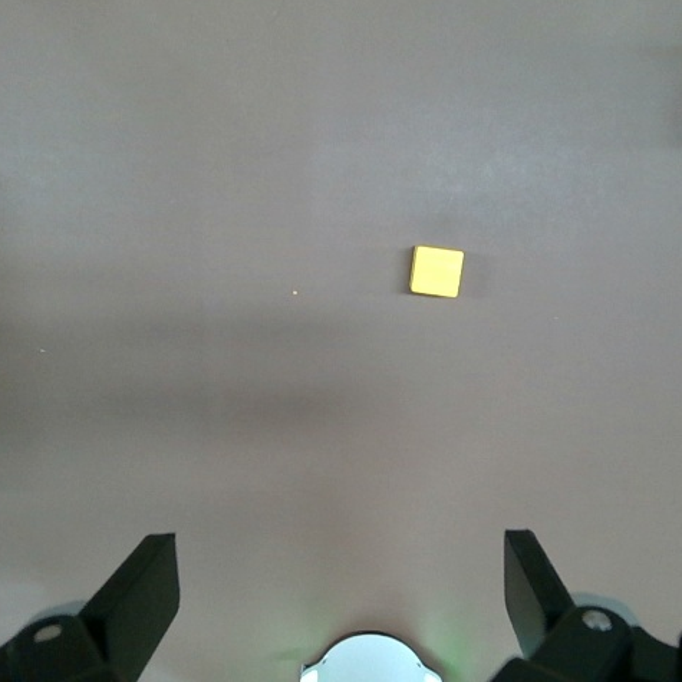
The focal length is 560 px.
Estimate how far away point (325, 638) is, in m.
0.73
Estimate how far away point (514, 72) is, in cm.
59.0
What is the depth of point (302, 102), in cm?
60.1
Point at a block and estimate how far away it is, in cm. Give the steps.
Position in the image: (438, 272)
Edge pixels: (409, 268), (462, 274)
Size in the image = √((462 − 409)² + (274 − 268)²) = 53 px
Real size ≈ 5.6 cm
Distance from the camera = focal length × real size ÷ size in the image = 560 × 5.6 ÷ 53 = 59.2 cm
